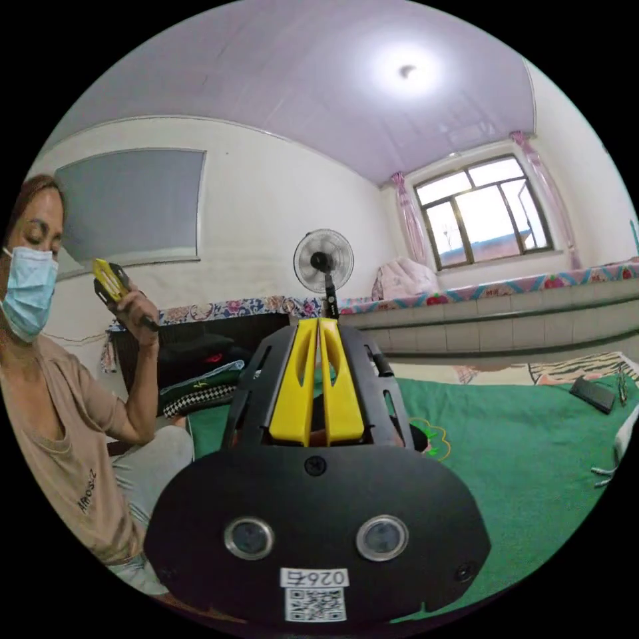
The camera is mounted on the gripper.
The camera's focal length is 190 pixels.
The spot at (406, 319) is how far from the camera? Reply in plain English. Around 1.40 m.
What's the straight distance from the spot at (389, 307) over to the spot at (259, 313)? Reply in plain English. Best guess: 1.12 m.
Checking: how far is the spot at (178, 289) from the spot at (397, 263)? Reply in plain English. 2.76 m or so.
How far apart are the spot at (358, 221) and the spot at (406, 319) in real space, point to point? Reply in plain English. Estimated: 1.97 m.
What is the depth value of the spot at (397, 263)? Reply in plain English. Depth: 2.58 m.
